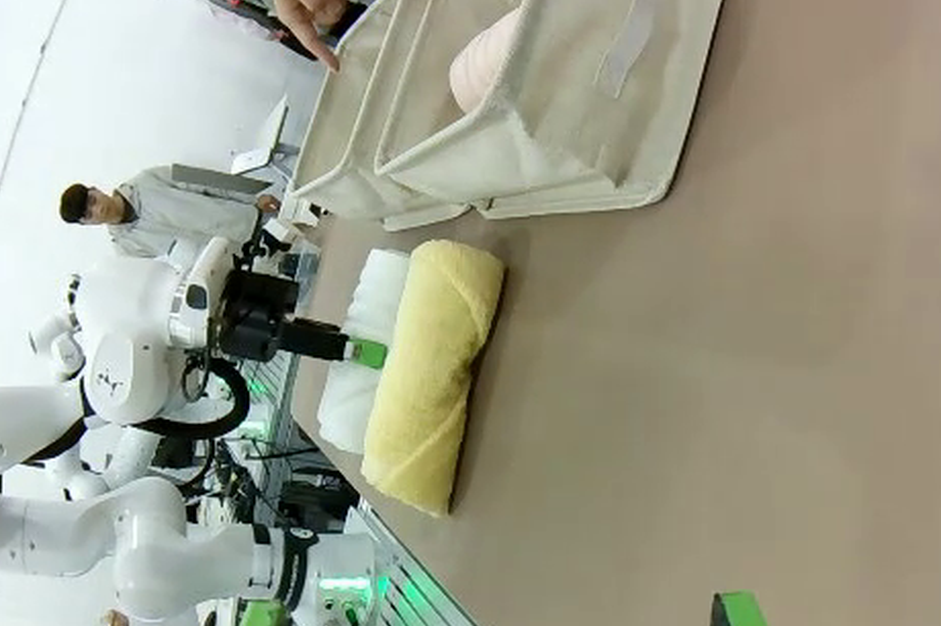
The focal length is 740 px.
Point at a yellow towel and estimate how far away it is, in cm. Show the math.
Location: (453, 287)
Edge pixels: (399, 500), (462, 244)
Size in the image = √((462 − 399)² + (500 − 244)²) = 264 px
Actual size ≈ 21.2 cm
Depth = focal length × actual size / size in the image = 740 × 21.2 / 264 = 59.4 cm
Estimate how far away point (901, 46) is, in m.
0.30
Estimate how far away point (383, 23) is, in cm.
76.7
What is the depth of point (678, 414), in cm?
40.6
